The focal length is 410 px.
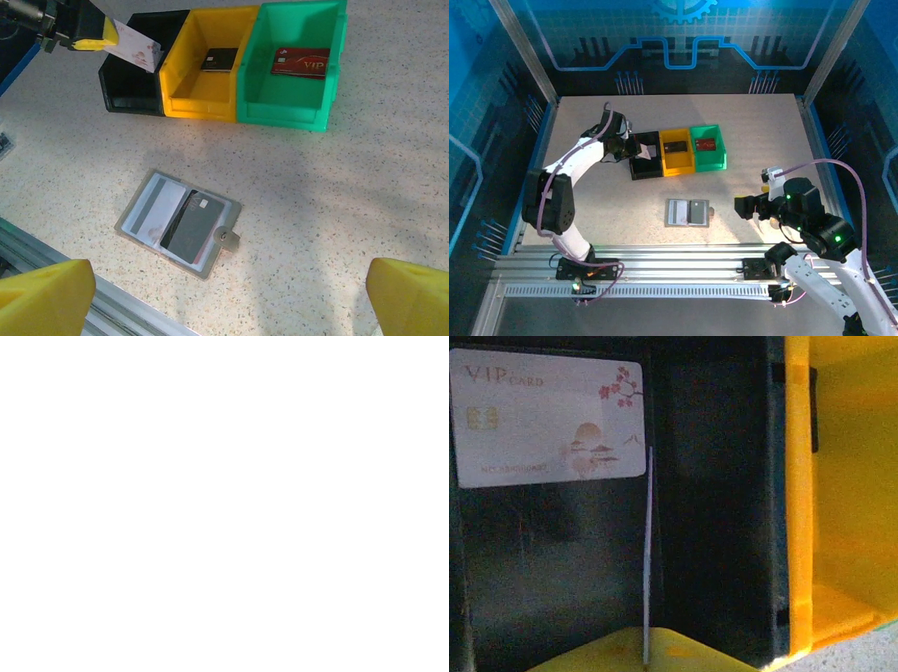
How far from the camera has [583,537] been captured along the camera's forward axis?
18.6 centimetres

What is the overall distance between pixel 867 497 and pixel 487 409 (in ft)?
0.69

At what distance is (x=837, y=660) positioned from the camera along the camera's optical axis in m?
0.30

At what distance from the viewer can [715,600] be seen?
0.584ft

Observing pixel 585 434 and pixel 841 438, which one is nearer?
pixel 585 434

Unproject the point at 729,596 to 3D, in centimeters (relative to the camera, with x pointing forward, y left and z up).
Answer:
(17.0, -2.3, -3.8)

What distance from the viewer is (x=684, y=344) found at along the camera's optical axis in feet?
0.58

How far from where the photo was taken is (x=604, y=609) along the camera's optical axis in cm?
19.4

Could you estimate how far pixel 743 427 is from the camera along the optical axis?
0.505 ft

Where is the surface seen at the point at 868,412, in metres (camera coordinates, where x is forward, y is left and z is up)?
(0.241, -0.111, 0.053)

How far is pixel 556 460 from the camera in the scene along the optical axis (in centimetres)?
17.5

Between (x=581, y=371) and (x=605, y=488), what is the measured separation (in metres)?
0.05

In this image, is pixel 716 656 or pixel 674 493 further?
pixel 674 493

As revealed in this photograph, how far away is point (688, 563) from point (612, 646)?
112mm

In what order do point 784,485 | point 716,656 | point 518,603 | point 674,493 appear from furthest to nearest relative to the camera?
point 674,493
point 518,603
point 784,485
point 716,656

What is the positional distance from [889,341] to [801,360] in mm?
87

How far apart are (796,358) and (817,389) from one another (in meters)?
0.12

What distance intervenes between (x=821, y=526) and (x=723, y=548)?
0.418ft

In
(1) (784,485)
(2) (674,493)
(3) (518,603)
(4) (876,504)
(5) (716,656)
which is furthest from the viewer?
(4) (876,504)

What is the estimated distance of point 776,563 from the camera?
5.96 inches

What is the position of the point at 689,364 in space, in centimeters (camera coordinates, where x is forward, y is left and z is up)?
(17.5, -0.7, 6.0)

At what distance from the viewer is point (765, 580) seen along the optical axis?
153 millimetres

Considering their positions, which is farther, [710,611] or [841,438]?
[841,438]
